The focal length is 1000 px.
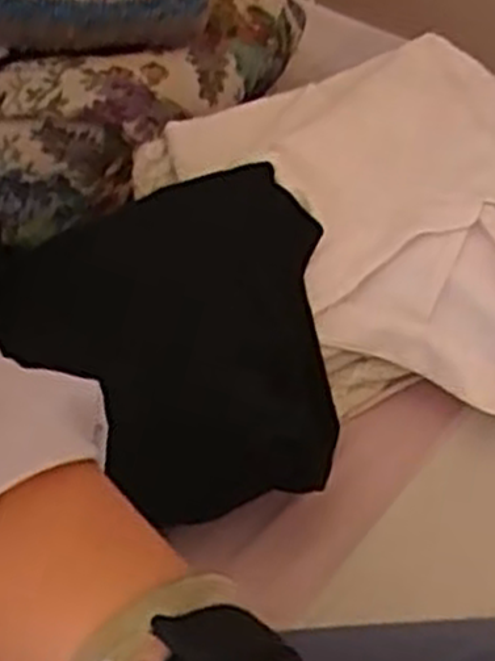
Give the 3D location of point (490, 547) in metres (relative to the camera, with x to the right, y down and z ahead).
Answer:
(0.131, 0.116, 0.554)

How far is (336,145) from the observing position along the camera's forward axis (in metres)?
0.641

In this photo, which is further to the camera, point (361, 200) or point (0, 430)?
point (361, 200)

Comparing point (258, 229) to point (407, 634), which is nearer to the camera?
point (407, 634)

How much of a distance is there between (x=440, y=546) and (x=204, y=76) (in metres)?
0.367

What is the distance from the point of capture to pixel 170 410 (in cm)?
59.0

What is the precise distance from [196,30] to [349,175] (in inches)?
6.72

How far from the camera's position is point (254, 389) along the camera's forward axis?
0.549 meters

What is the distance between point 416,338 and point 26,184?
0.991 feet

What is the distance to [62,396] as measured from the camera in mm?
369

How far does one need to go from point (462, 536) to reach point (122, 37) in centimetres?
39.2

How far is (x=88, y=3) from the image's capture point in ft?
2.140

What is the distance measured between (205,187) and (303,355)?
0.126 meters

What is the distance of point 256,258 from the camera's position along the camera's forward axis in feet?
1.981

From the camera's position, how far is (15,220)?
0.710m

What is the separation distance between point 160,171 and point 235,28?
0.483 ft

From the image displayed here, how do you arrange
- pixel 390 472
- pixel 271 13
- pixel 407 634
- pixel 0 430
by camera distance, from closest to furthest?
pixel 0 430, pixel 407 634, pixel 390 472, pixel 271 13

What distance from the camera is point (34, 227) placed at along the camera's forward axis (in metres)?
0.704

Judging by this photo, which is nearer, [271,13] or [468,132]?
[468,132]

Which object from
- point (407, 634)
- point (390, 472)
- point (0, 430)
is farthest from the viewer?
point (390, 472)

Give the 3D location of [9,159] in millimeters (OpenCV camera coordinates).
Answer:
(-167, -121, 705)

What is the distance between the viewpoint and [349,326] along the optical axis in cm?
59.7

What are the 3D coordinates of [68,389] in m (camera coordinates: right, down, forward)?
(-0.065, 0.021, 0.373)
